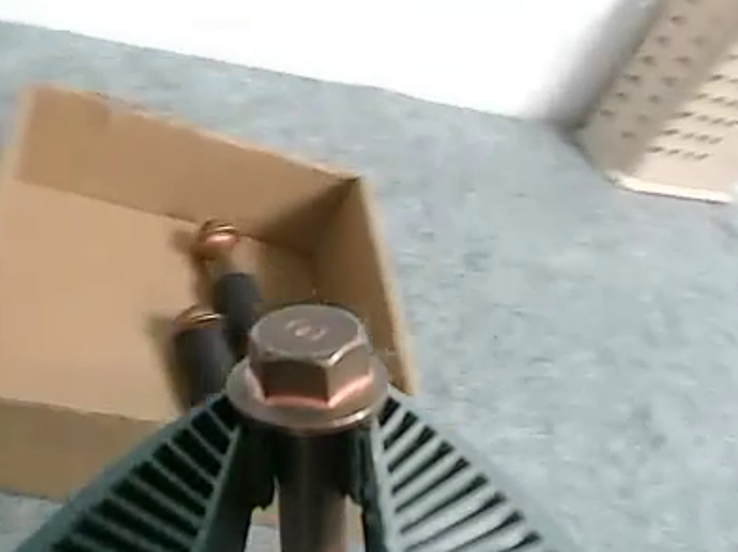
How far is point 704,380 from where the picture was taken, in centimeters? 53.2 cm
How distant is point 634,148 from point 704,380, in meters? 0.213 m
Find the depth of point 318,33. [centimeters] 53.2 cm
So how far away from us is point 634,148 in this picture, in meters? 0.671 m
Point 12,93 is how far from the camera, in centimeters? 41.9 cm
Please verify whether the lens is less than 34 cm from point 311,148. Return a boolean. false
